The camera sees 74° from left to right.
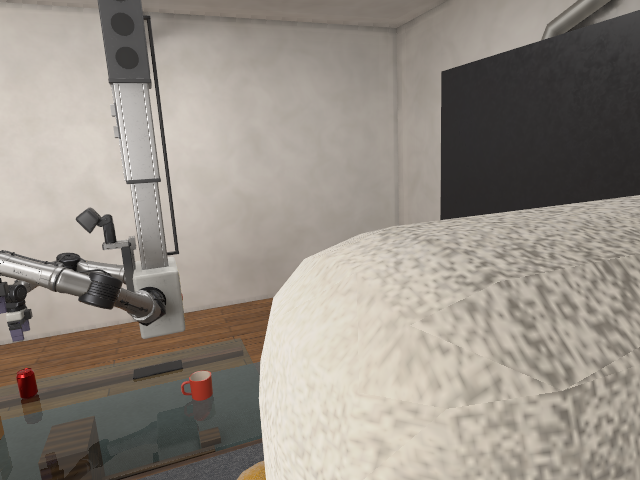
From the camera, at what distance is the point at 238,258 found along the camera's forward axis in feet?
13.813

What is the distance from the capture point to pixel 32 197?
3.481 m

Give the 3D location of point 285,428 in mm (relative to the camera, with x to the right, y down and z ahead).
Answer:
(-16, 90, 201)

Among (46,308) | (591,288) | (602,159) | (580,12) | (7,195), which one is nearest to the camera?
(591,288)

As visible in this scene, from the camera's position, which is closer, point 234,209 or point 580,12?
point 580,12

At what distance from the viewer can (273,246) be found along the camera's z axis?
432.4cm

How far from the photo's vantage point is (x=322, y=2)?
11.667 ft

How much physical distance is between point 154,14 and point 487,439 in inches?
166.49

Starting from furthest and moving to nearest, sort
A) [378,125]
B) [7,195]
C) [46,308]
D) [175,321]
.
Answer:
1. [378,125]
2. [46,308]
3. [7,195]
4. [175,321]

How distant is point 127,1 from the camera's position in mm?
1584

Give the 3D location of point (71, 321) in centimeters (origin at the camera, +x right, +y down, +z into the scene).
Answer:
(-221.1, 72.5, 374.7)

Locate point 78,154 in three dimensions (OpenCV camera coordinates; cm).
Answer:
(-203.6, -72.1, 355.0)

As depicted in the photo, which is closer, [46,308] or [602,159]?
[602,159]

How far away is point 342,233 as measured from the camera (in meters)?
4.590

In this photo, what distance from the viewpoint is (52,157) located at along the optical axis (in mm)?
3486

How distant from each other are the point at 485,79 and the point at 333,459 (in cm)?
297.7

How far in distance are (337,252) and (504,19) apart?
3.586 metres

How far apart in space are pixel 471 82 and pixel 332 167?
6.036 ft

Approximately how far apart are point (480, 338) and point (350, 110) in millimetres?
4447

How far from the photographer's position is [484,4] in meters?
3.282

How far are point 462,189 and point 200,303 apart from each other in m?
2.658

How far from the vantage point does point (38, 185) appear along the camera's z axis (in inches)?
137.11

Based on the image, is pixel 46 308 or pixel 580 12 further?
pixel 46 308
